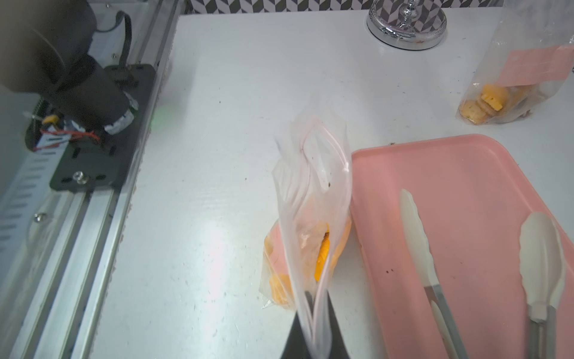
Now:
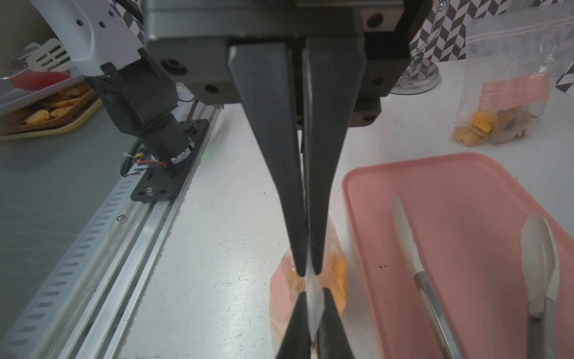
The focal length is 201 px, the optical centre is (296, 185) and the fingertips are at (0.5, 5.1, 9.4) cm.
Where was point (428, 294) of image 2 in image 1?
[442, 309]
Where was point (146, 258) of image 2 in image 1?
[92, 274]
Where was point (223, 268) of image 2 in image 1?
[202, 282]
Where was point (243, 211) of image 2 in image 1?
[221, 204]
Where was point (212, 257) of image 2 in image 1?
[187, 268]
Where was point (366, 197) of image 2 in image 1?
[369, 186]
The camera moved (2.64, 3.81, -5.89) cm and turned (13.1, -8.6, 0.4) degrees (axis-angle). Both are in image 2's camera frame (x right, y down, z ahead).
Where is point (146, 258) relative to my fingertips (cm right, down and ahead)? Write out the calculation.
Same point in image 1: (92, 274)
Lens distortion: small
With the camera's turn undone = (92, 274) rotated by (-13.1, 8.6, -0.4) degrees = (125, 320)
Parallax in y = 320 − 258 = 62 px
Pixels from centre = 320 − 185 = 135 px
Depth = (focal length × move down − pixels from centre × move ahead) / parallax = (201 × 3.81 − 135 × (-5.89)) / 62 = (765.81 − (-795.15)) / 62 = 1560.96 / 62 = 25.2 cm
Right of the camera ≈ -19.0 cm
Down from the camera ≈ 8.6 cm
Offset = (right, down, depth) − fingertips = (-19.0, 8.6, 25.2) − (0.5, 5.1, 9.4) = (-19.5, 3.5, 15.8) cm
Would closing now pinch that exact spot? no
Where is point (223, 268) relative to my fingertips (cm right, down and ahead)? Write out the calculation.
Same point in image 1: (202, 282)
Lens distortion: small
With the camera's turn undone = (202, 282) rotated by (-13.1, 8.6, -0.4) degrees = (227, 339)
Parallax in y = 339 − 268 = 71 px
Pixels from centre = 339 − 185 = 154 px
Depth = (focal length × move down − pixels from centre × move ahead) / parallax = (201 × 3.81 − 154 × (-5.89)) / 71 = (765.81 − (-907.06)) / 71 = 1672.87 / 71 = 23.6 cm
Right of the camera ≈ -8.7 cm
Down from the camera ≈ 9.1 cm
Offset = (right, down, depth) − fingertips = (-8.7, 9.1, 23.6) − (0.5, 5.1, 9.4) = (-9.2, 4.0, 14.2) cm
Would closing now pinch that exact spot? no
